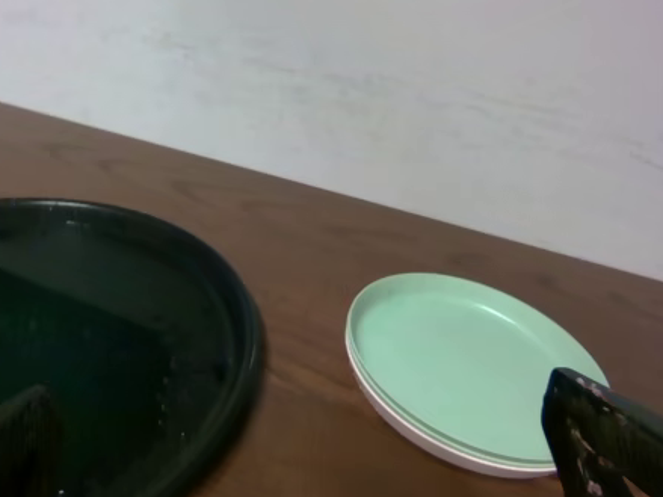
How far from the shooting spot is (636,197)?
21.55 inches

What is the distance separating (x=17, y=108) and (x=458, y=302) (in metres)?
0.711

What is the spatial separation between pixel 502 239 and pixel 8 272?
519mm

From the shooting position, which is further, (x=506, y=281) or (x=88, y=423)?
(x=506, y=281)

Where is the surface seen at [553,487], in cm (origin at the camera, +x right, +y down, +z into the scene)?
(13.1, 14.2, 30.6)

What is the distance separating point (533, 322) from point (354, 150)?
0.292 meters

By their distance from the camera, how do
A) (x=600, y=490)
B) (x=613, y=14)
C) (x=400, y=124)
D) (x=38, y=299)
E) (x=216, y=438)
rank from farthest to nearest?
(x=400, y=124)
(x=613, y=14)
(x=38, y=299)
(x=216, y=438)
(x=600, y=490)

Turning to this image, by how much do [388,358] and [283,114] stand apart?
0.357 m

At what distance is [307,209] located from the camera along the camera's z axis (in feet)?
1.913

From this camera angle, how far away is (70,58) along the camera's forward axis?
0.648m

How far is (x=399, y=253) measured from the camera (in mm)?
529

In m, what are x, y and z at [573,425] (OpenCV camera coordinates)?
(0.042, 0.031, 0.090)

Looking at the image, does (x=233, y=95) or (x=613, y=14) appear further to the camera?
(x=233, y=95)

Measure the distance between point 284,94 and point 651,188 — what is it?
414 mm

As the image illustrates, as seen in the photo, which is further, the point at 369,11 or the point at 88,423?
the point at 369,11

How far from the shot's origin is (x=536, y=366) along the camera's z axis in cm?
39.7

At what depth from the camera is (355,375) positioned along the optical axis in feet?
1.108

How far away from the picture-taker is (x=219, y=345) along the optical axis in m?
0.354

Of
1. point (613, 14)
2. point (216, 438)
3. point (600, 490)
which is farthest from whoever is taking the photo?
point (613, 14)

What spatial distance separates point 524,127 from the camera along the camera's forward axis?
21.38 inches

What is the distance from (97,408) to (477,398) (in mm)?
254

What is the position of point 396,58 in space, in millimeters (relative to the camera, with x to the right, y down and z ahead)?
(70, -210, 543)

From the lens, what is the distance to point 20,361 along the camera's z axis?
0.302m
